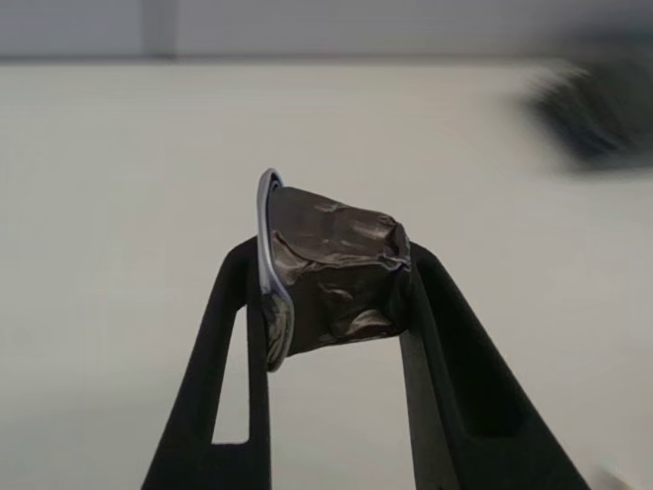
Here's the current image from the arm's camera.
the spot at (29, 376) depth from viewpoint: 306 millimetres
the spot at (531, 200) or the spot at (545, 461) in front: The spot at (545, 461)
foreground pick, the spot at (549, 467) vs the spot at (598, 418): The spot at (549, 467)
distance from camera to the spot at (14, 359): 306 millimetres
